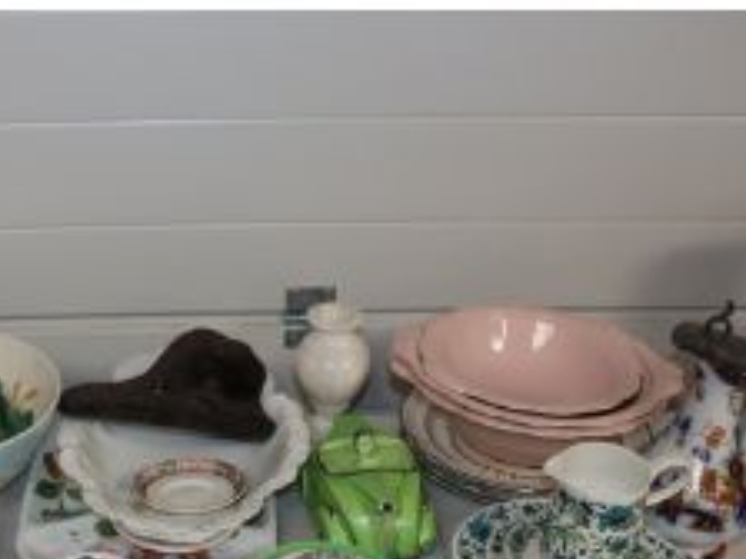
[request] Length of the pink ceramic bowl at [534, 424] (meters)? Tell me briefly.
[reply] It measures roughly 0.27 m.
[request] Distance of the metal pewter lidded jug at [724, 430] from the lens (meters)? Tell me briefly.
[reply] The metal pewter lidded jug at [724, 430] sits about 1.60 m away.
